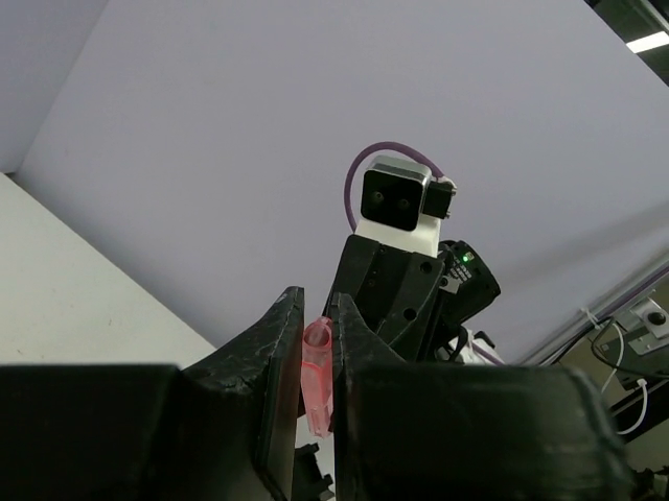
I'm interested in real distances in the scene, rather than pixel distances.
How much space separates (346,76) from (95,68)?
1.518 feet

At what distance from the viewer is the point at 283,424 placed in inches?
3.75

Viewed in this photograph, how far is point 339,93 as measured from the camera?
0.69 metres

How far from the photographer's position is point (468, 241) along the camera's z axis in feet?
2.42

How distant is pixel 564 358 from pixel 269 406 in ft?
2.71

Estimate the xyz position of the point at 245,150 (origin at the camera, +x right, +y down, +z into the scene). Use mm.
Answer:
(-163, -189, 748)

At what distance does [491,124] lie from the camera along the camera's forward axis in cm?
67.4

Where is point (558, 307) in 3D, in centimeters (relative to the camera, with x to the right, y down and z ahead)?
(41.4, 9.8, 75.4)

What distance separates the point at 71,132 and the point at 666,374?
3.743 feet

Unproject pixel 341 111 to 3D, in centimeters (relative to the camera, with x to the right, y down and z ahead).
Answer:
(1.2, -24.5, 70.2)

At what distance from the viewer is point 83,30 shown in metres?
0.71

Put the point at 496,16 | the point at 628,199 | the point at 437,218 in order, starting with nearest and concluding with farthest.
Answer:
the point at 437,218 → the point at 496,16 → the point at 628,199

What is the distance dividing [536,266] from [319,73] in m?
0.51

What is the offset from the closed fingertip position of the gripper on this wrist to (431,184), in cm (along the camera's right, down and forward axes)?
(7.0, -6.3, 12.3)

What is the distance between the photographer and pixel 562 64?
63.3cm

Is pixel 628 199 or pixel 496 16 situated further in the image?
pixel 628 199

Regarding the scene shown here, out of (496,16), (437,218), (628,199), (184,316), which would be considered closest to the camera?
(437,218)

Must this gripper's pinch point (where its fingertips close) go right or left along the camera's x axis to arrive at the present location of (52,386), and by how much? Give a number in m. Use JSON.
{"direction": "left", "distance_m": 0.017}

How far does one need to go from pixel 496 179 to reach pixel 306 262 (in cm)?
37.4

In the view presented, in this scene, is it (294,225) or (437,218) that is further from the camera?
(294,225)

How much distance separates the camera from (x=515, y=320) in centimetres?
77.4

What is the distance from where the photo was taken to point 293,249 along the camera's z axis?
0.80 metres

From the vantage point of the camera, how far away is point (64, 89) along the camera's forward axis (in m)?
0.76

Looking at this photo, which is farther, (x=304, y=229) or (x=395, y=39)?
(x=304, y=229)

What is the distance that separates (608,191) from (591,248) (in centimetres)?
10.2

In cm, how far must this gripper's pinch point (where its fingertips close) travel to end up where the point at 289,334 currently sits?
4.6

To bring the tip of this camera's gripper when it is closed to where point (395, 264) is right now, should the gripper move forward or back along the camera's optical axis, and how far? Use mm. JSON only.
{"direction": "forward", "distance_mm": 115}
